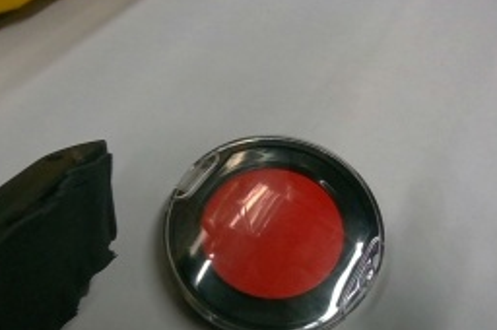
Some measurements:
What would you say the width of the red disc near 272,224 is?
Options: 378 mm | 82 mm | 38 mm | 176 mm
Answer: 38 mm
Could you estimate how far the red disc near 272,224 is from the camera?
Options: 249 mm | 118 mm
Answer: 118 mm
